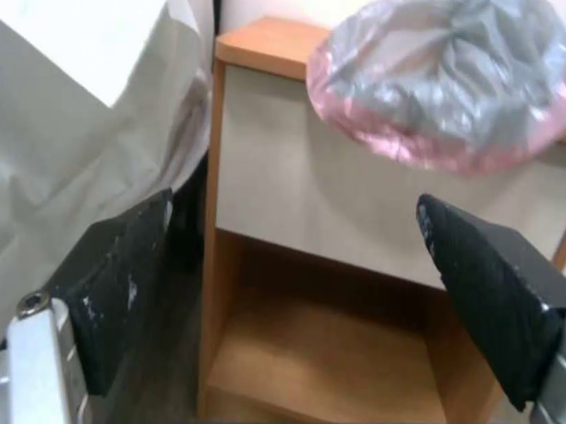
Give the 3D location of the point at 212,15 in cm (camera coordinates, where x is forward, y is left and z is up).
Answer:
(51.5, 11.2, 23.3)

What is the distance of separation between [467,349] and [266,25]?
460 mm

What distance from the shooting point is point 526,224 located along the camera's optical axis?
344 mm

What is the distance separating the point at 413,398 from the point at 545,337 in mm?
528

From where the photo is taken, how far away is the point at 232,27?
62.0cm

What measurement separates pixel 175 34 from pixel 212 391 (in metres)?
0.433

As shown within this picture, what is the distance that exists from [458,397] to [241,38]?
0.486 m

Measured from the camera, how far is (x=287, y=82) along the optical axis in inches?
12.60

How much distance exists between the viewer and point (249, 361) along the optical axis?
538 mm

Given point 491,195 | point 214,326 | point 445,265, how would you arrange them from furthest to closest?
1. point 214,326
2. point 491,195
3. point 445,265

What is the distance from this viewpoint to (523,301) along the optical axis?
0.082 meters

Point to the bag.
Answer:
[454,72]

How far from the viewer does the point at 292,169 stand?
1.156 feet

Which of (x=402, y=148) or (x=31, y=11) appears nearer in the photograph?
(x=31, y=11)

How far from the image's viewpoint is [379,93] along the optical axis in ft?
0.865

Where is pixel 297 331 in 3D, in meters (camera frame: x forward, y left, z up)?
(0.599, -0.024, -0.159)

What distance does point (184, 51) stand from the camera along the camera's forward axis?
183 mm

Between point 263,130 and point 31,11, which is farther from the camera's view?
point 263,130
